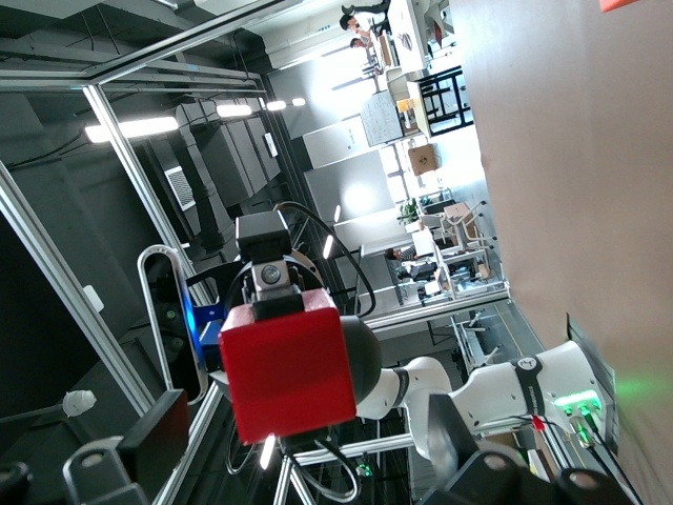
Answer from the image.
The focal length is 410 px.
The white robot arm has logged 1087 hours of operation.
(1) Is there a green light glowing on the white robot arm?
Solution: Yes, a green light is glowing on the white robot arm.
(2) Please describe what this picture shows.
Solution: The picture shows a sideways view of a workspace in which a white robot arm and a gripper with a red box-shaped part stand over a plain tabletop, with a metal frame and an office-like room containing people and furniture behind them.
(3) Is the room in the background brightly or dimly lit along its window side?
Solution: The window side of the room is brightly lit.
(4) Tell me how far into the scene the red block at pixel (286, 363) sits, measured from the camera.
Solution: 8.1 inches
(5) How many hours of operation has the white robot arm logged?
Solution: 1087 hours
